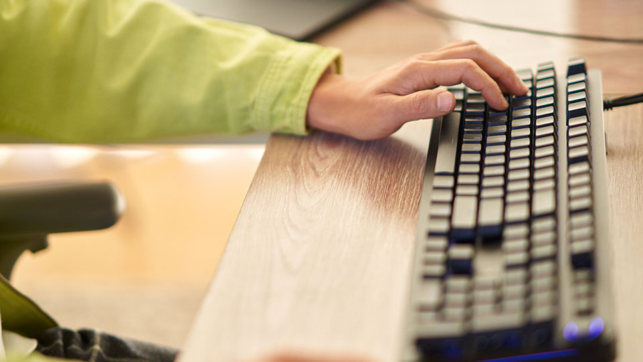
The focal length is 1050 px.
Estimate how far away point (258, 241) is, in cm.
107.2
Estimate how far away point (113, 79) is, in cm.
134.5
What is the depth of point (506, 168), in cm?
106.8
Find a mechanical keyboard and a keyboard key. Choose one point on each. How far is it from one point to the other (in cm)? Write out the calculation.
Mechanical keyboard: pixel (515, 233), depth ≈ 97.0 cm
Keyboard key: pixel (447, 144), depth ≈ 114.2 cm
Offset in the image plane ≈ 10.4 cm
Depth offset = 114.2 − 97.0 = 17.2 cm
Distance = √(offset in the image plane² + depth offset²) = √(10.4² + 17.2²) = 20.1 cm
